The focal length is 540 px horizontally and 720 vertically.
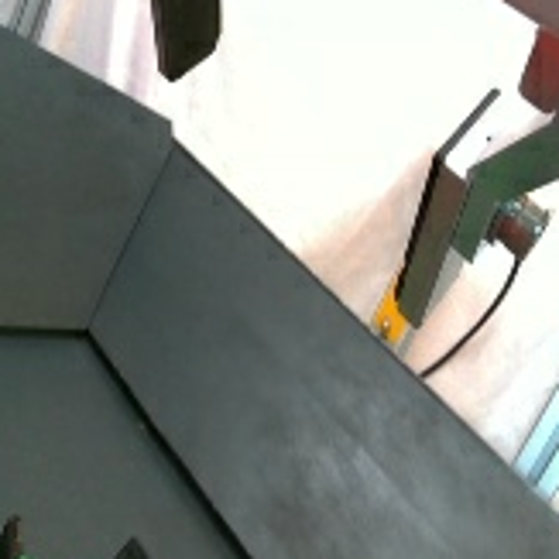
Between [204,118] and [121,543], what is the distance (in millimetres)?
497

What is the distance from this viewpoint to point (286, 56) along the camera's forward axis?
0.712m

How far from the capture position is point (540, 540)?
17.22 inches

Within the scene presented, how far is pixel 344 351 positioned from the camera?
518mm

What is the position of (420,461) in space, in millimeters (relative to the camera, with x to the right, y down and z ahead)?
(120, 117, 467)

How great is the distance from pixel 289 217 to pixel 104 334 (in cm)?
26.2

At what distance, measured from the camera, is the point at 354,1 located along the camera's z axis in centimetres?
68.1

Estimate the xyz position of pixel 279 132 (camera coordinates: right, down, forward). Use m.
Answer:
(0.000, -0.145, 0.704)

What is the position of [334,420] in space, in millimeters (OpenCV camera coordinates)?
(48, 94, 482)

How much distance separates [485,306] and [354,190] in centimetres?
17.8

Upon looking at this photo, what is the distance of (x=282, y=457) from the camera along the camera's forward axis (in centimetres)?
46.3

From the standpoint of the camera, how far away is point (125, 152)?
586 mm

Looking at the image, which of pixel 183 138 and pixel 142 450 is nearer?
pixel 142 450

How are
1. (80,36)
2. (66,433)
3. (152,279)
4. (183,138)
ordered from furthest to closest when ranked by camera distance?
(80,36) > (183,138) > (152,279) > (66,433)

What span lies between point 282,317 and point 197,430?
4.79 inches

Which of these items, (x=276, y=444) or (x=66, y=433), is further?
(x=276, y=444)

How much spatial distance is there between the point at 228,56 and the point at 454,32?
0.303 meters

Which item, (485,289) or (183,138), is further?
(183,138)

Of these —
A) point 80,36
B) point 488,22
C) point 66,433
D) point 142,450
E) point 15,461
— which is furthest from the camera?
point 80,36

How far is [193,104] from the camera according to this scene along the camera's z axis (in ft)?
2.515

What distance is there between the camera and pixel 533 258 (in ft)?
1.833

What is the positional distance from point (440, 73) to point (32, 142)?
1.463ft

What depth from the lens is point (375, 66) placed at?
2.160 feet
